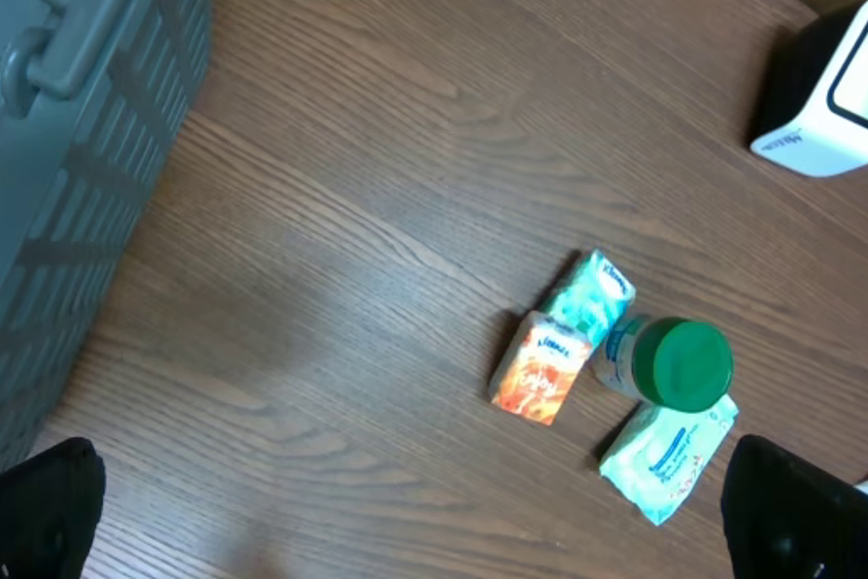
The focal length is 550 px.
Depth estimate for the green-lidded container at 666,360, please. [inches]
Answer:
Approx. 14.9 in.
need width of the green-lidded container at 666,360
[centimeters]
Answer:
Approx. 6.2 cm.
